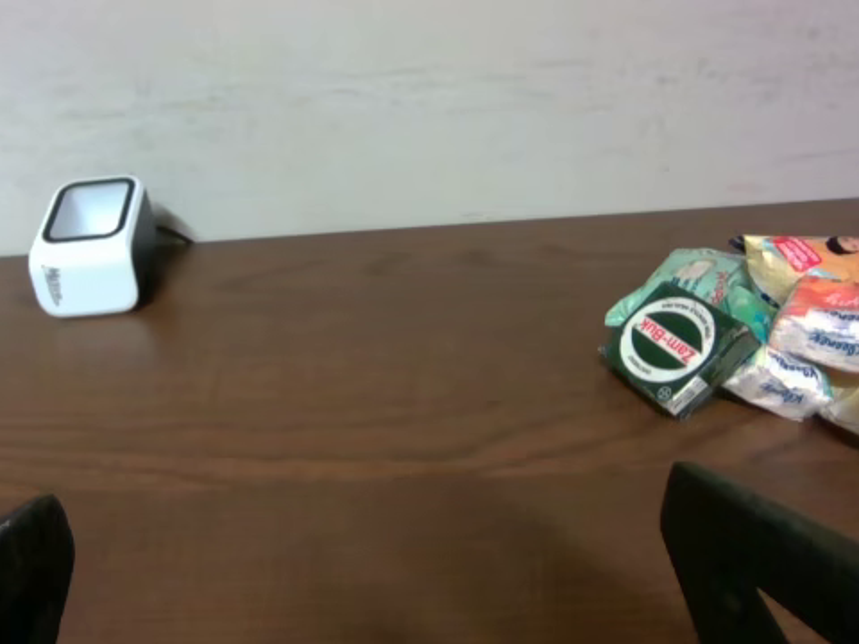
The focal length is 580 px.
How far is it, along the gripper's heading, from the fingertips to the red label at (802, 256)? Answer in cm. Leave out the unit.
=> 28.1
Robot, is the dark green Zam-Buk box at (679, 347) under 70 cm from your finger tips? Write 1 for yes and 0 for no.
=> 1
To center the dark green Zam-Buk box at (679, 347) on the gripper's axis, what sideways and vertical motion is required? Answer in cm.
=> right: 19.0, then down: 8.3
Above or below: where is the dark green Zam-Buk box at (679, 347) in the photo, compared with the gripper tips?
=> above
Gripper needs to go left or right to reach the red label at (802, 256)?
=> right
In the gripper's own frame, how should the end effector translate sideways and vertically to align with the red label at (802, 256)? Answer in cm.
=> right: 28.7, then down: 4.4
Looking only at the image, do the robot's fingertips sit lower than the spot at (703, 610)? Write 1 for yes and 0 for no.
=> 0
